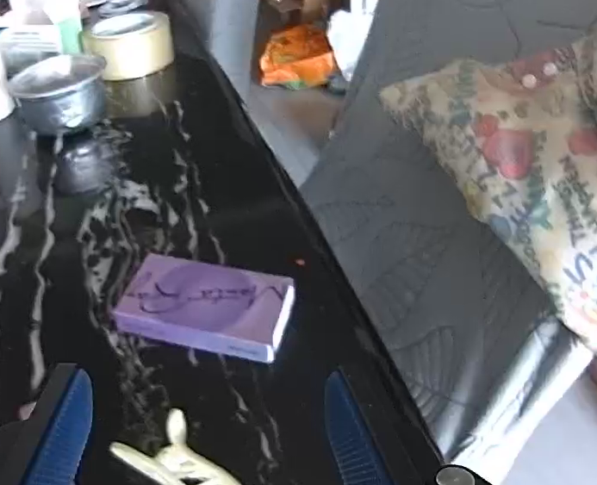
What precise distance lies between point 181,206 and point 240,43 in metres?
0.419

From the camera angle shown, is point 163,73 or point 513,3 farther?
point 163,73

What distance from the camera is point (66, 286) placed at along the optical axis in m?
0.310

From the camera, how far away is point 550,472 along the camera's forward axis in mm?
925

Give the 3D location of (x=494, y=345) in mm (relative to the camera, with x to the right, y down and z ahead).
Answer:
(151, 78, 382)

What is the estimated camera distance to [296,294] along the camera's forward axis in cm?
31.0

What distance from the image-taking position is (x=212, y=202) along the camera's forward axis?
0.374 m

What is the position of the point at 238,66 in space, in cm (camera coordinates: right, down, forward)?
(-8.1, -25.0, 72.3)

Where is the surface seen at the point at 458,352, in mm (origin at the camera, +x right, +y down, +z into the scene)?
(131, 88, 409)

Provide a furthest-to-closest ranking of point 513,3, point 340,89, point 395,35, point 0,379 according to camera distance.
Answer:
point 340,89 → point 395,35 → point 513,3 → point 0,379

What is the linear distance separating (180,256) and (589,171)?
0.253 m

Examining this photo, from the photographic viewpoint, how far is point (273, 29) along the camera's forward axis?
2.276 m

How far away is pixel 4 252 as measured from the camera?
1.087 feet

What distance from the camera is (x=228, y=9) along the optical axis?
64.2 centimetres

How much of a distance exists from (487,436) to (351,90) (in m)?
0.396

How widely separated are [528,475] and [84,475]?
977 mm

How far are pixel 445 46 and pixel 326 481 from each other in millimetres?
393

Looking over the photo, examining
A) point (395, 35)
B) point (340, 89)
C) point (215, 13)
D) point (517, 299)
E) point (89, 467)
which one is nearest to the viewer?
point (89, 467)

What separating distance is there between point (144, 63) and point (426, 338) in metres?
0.402

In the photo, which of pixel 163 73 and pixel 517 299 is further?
pixel 163 73

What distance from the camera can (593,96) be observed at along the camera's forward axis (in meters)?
0.268

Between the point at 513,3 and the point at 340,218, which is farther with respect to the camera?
the point at 340,218

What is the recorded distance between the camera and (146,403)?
0.824 feet
